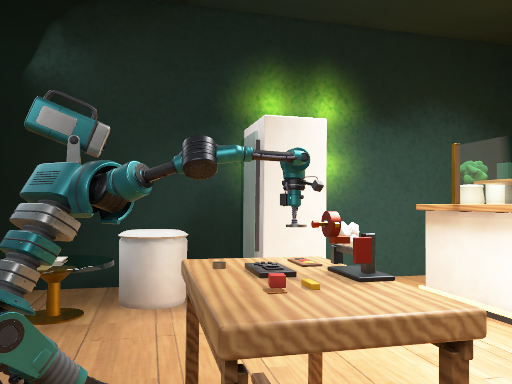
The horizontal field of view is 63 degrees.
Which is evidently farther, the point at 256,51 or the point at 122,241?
the point at 256,51

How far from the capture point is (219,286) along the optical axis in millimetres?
1321

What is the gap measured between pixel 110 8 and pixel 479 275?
16.385 ft

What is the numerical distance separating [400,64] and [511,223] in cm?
318.0

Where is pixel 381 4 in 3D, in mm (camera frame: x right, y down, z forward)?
(1563, -2335, 5189)

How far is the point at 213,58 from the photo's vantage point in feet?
17.386

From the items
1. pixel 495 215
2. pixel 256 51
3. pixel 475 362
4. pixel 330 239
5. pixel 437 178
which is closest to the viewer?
pixel 330 239

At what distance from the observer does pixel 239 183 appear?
534.2 centimetres

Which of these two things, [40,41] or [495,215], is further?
[40,41]

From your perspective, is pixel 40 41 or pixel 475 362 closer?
pixel 475 362

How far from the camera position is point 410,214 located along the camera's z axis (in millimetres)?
5948

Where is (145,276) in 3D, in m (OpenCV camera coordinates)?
(-1.038, 0.794, 3.914)

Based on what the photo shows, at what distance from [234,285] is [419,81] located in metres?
5.627

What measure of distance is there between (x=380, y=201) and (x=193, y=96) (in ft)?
9.583

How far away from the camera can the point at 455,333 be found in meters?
1.041

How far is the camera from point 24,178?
472.6cm

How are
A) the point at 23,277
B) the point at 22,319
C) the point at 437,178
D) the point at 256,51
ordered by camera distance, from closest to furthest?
the point at 22,319, the point at 23,277, the point at 256,51, the point at 437,178

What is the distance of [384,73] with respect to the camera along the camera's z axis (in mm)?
5902

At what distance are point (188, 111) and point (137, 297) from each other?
7.844ft

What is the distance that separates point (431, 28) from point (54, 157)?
527.7 cm

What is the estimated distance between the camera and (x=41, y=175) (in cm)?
124.6

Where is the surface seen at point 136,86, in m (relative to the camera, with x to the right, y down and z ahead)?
(-1.450, -1.280, 5.056)

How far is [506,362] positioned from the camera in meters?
2.676
